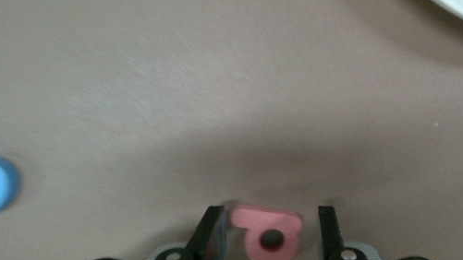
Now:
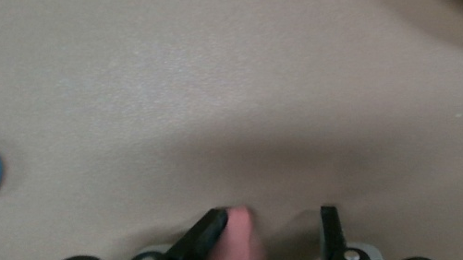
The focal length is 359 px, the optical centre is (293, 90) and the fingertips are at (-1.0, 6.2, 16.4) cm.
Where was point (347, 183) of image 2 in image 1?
[339, 185]
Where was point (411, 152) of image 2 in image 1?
[395, 158]
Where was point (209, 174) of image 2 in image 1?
[210, 181]
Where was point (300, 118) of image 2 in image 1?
[292, 129]
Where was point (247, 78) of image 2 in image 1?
[241, 94]
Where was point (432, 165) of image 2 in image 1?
[415, 169]
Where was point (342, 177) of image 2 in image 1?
[334, 179]
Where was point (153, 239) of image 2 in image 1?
[162, 241]
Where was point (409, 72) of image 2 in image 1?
[391, 85]
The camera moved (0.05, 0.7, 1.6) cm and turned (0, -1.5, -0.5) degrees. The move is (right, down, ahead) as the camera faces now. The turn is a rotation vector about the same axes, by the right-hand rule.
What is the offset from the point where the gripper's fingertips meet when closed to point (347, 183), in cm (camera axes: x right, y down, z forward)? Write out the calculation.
Same point in image 1: (339, 185)
Lens distortion: small
With the camera's turn undone = (339, 185) rotated by (0, 1.5, 0.5) degrees = (348, 186)
Parallax in y = 186 - 183 = 3 px, too small to triangulate
Estimated depth ≈ 16.5 cm
Right of the camera = (x - centre x) * depth / focal length = (347 - 293) * 16.5 / 359 = 2.5 cm
Down from the camera = (y - centre y) * depth / focal length = (183 - 90) * 16.5 / 359 = 4.3 cm
From the fingertips = (right, down, depth) - fingertips = (2.5, 4.3, 16.5) - (-1.0, 6.2, 16.4) = (3.5, -1.9, 0.1) cm
Between the fingers? no
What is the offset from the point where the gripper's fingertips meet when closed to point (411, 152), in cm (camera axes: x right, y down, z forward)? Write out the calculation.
Same point in image 1: (395, 158)
Lens distortion: small
With the camera's turn undone = (395, 158) rotated by (0, 1.5, 0.5) degrees = (405, 159)
Parallax in y = 159 - 152 = 7 px, too small to triangulate
Estimated depth ≈ 17.1 cm
Right of the camera = (x - centre x) * depth / focal length = (411 - 293) * 17.1 / 359 = 5.6 cm
Down from the camera = (y - centre y) * depth / focal length = (152 - 90) * 17.1 / 359 = 3.0 cm
From the fingertips = (right, down, depth) - fingertips = (5.6, 3.0, 17.1) - (-1.0, 6.2, 16.4) = (6.6, -3.2, 0.7) cm
Between the fingers? no
